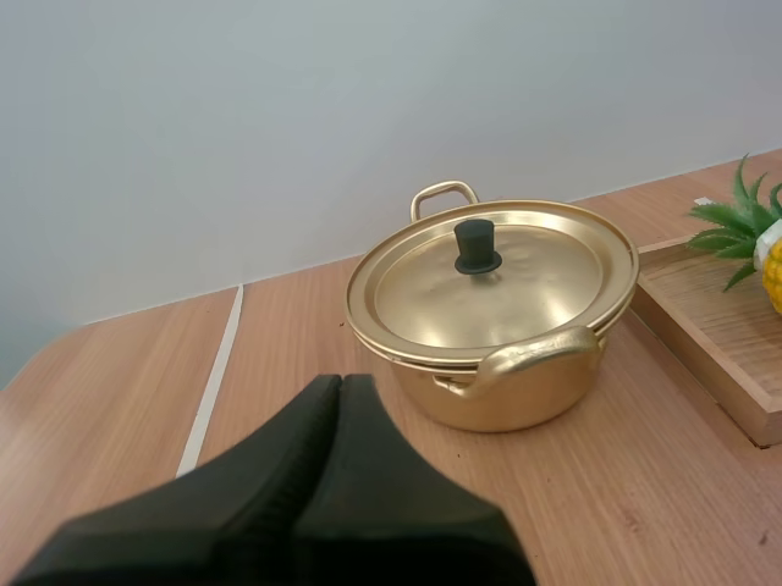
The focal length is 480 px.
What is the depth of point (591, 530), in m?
0.216
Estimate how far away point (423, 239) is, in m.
0.343
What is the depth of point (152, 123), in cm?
41.2
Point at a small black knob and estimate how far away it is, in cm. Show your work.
Pixel: (477, 248)
Opposite edges: (476, 218), (478, 273)
Apparent size = sqrt((478 - 476)^2 + (273 - 218)^2) = 55 px
Physical size: about 3.2 cm
Depth = focal length * physical size / apparent size = 480 * 3.2 / 55 = 27.9 cm
